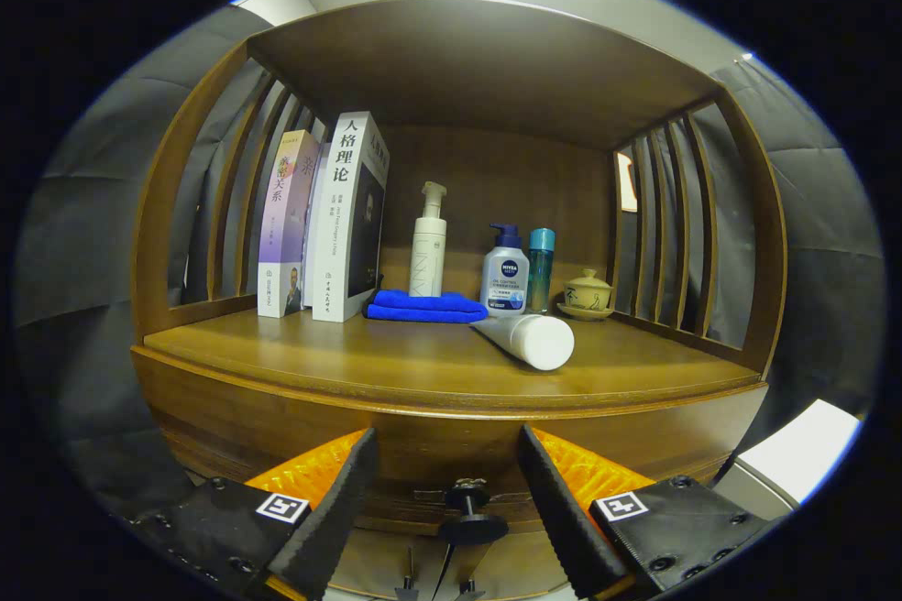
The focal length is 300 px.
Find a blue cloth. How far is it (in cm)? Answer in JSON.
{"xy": [447, 309], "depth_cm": 33.0}
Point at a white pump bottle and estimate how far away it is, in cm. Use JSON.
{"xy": [427, 251], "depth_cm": 37.4}
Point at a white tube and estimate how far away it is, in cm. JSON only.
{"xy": [537, 338], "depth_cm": 18.3}
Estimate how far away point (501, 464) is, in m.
0.144
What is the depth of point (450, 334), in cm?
27.3
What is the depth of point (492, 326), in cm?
25.5
